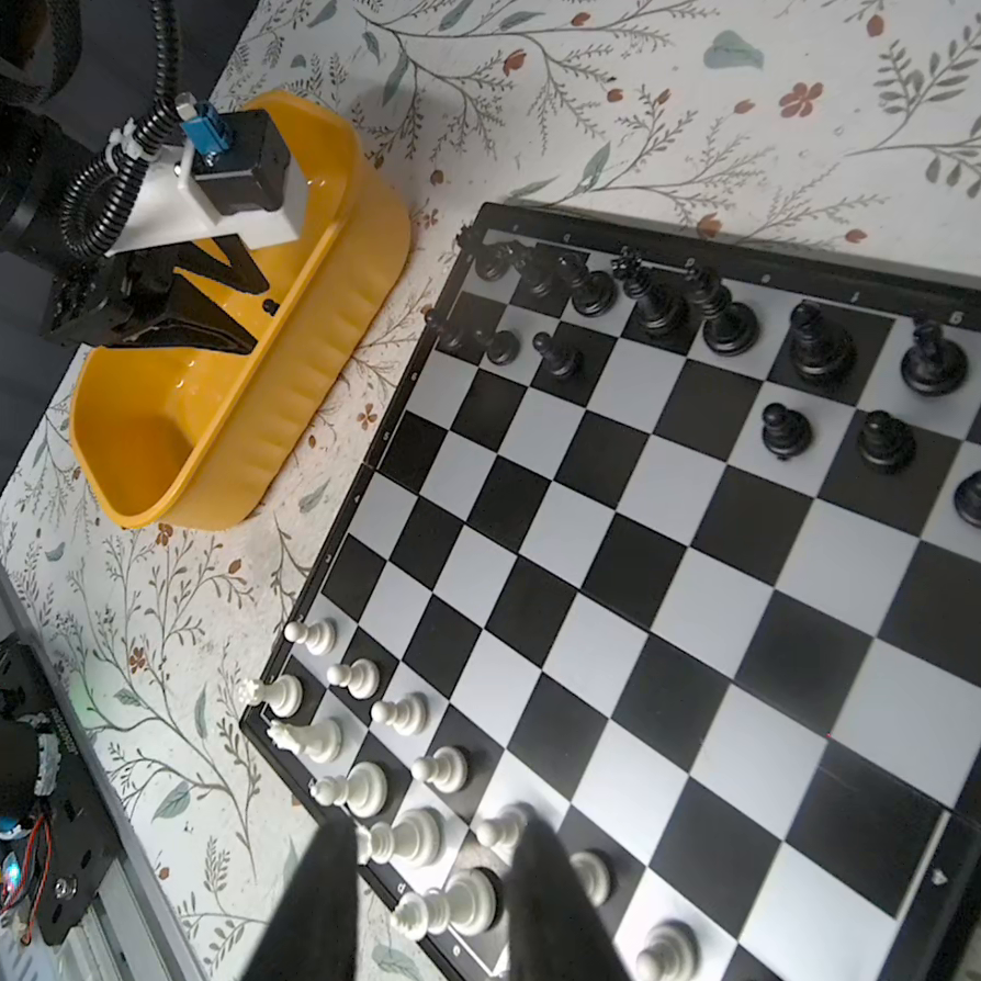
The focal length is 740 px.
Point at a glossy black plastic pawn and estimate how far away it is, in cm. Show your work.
Position in the image: (725, 316)
Endpoints: (706, 268), (739, 352)
Size in the image = √((739 − 706)² + (352 − 268)²) = 90 px
Real size ≈ 3.4 cm
Depth = focal length × real size / size in the image = 740 × 3.4 / 90 = 28.0 cm
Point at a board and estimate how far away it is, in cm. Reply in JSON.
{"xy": [725, 651], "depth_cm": 25.0}
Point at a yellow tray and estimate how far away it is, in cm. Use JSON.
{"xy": [161, 436], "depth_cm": 51.1}
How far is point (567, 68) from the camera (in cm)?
39.8
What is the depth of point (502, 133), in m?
0.414
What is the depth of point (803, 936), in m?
0.215
